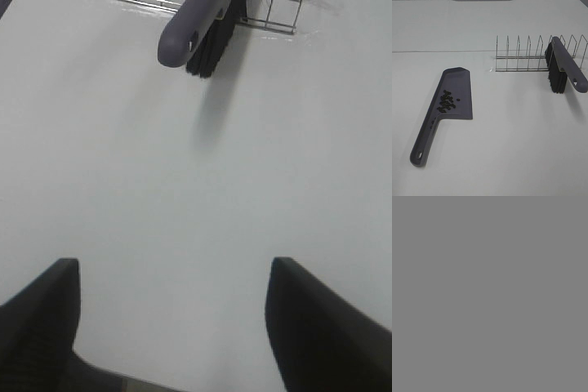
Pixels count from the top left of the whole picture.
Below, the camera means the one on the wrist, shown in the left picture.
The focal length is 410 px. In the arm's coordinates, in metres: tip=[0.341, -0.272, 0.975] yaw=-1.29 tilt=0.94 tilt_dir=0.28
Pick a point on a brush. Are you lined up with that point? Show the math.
Brush: at (194, 33)
Going straight down, the gripper lands at: (164, 387)
Offset right in the picture ≈ 0.021 m
Offset up in the picture ≈ 0.242 m
Picture right, in the arm's axes = (cos(yaw), sin(yaw)) = (cos(-1.29), sin(-1.29)) = (0.277, -0.961)
Picture up, in the arm's axes = (-sin(yaw), cos(yaw)) = (0.961, 0.277)
Move = offset right × picture right + offset up × picture up = 0.021 × (0.277, -0.961) + 0.242 × (0.961, 0.277) = (0.238, 0.047) m
Target = tip + move = (0.341, -0.272) + (0.238, 0.047) = (0.579, -0.225) m
Distance to move = √(0.238² + 0.047²) = 0.243 m
Lined up (within 0.02 m)? 0.243 ≥ 0.02, so no
